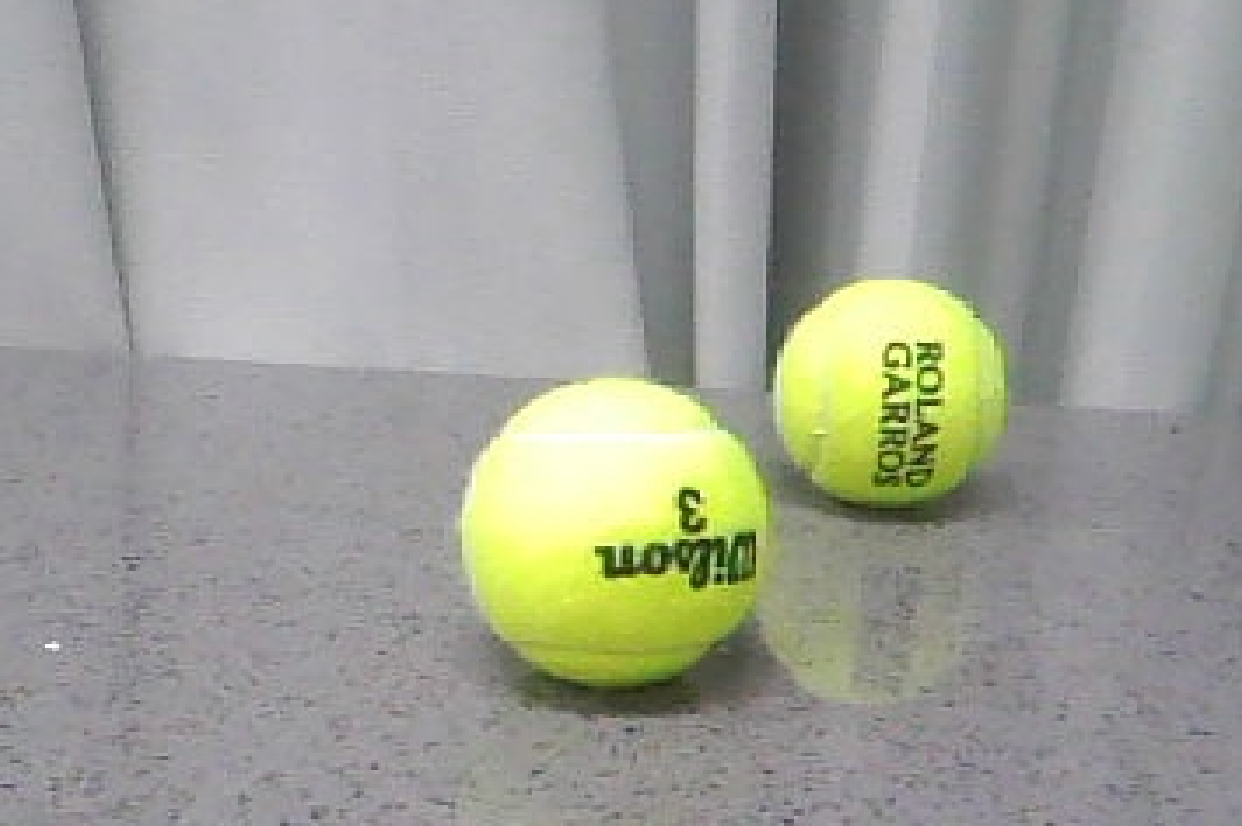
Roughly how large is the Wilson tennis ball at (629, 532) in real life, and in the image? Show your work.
Actual size: about 6.6 cm
Endpoints: (460, 532), (767, 532)
Size in pixels = 767 - 460 = 307 px
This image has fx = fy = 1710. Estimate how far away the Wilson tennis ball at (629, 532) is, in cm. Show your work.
Distance = focal length * actual size / size in pixels = 1710 * 6.6 / 307 = 36.8 cm
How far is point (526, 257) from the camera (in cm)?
63.5
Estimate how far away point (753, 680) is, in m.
0.395
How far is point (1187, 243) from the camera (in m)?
0.622
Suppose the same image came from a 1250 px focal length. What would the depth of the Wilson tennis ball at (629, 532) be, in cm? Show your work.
Distance = focal length * actual size / size in pixels = 1250 * 6.6 / 307 = 26.9 cm
